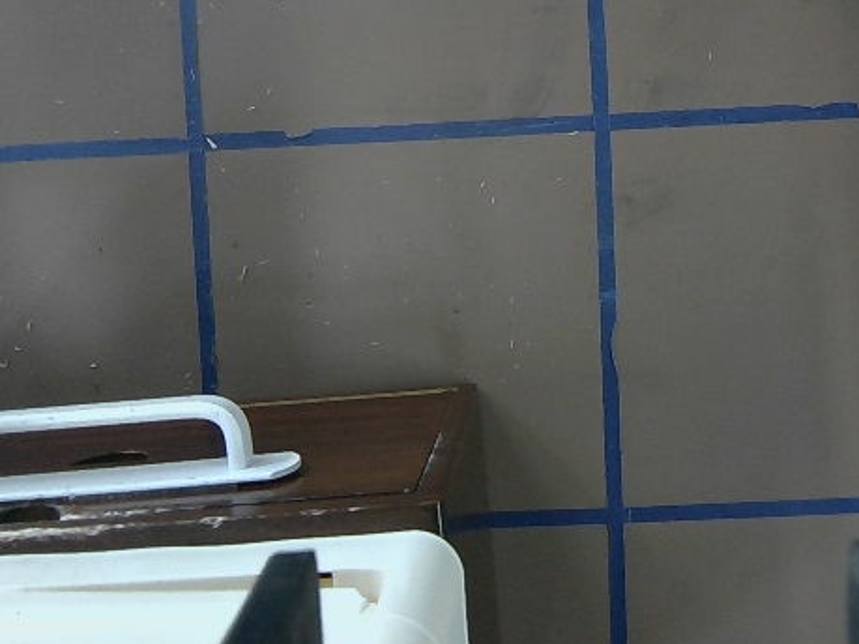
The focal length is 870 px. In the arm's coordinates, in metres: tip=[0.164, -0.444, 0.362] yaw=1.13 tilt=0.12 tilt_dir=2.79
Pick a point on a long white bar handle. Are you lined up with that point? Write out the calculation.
Long white bar handle: at (240, 467)
Spot straight below the gripper: (545, 355)
Offset right in the image ≈ -0.130 m
Offset up in the image ≈ -0.027 m
Image right, in the arm's axes = (cos(yaw), sin(yaw)) = (cos(1.13), sin(1.13)) = (0.427, 0.904)
Image up, in the arm's axes = (-sin(yaw), cos(yaw)) = (-0.904, 0.427)
Move = offset right × image right + offset up × image up = -0.130 × (0.427, 0.904) + (-0.027) × (-0.904, 0.427) = (-0.031, -0.129) m
Goal = tip + move = (0.164, -0.444) + (-0.031, -0.129) = (0.133, -0.573) m
Length of the move = √((-0.031)² + (-0.129)²) = 0.133 m
Lined up (within 0.02 m)? 0.133 ≥ 0.02, so no
